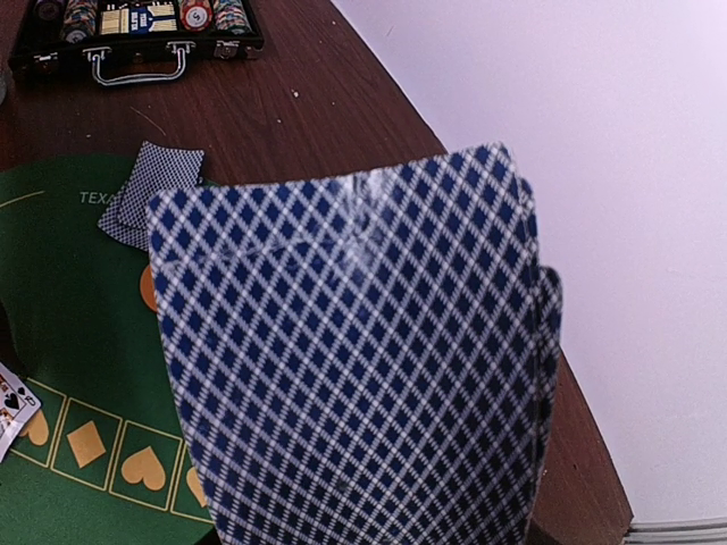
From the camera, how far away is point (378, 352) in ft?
0.19

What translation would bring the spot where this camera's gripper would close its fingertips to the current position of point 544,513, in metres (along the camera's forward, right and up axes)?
(0.248, 0.195, -0.218)

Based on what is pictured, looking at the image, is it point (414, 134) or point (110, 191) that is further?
point (414, 134)

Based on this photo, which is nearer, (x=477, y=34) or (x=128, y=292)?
(x=128, y=292)

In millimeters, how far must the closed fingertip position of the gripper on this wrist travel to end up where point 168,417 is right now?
206

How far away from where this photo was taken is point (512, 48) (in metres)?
0.39

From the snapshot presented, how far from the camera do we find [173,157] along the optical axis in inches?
12.08

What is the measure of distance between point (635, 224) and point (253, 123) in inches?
16.69

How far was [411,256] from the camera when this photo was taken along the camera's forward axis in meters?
0.06

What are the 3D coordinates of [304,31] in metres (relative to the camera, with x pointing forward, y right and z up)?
(0.483, -0.093, 0.346)

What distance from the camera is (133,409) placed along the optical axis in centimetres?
22.2

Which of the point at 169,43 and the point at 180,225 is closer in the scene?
the point at 180,225

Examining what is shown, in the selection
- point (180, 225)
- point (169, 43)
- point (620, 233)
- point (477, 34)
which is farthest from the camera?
point (477, 34)

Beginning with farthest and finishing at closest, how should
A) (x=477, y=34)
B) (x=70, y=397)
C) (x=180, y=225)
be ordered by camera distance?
(x=477, y=34), (x=70, y=397), (x=180, y=225)

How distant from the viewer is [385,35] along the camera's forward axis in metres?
0.52

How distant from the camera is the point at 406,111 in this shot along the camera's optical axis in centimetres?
50.1

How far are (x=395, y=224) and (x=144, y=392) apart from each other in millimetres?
255

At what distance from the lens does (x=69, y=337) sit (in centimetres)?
21.7

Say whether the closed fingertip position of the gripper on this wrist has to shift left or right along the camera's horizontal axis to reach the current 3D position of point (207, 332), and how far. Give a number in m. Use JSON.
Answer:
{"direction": "left", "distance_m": 0.024}

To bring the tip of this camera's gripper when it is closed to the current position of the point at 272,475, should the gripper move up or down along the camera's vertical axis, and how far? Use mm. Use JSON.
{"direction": "up", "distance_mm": 23}

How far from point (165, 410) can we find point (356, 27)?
1.968 ft

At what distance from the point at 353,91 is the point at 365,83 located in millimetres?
32

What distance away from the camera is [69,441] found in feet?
0.62

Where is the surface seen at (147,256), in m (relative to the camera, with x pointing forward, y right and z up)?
(0.269, -0.174, 0.010)

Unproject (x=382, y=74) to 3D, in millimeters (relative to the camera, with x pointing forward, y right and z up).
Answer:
(515, 20, 285)

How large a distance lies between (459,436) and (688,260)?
1.350 feet

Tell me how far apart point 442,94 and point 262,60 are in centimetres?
24.2
